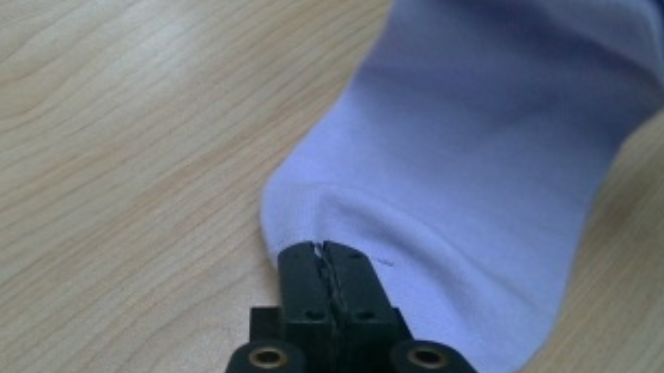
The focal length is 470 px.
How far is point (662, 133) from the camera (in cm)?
15.7
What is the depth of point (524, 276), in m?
0.111
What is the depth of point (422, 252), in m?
0.108
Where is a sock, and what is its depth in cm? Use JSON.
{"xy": [443, 174], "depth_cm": 12.9}
